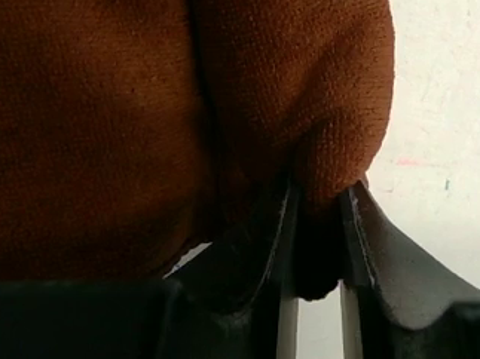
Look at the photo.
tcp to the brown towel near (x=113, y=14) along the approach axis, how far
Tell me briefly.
1.6 centimeters more.
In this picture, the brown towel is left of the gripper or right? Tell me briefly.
I'm going with left.
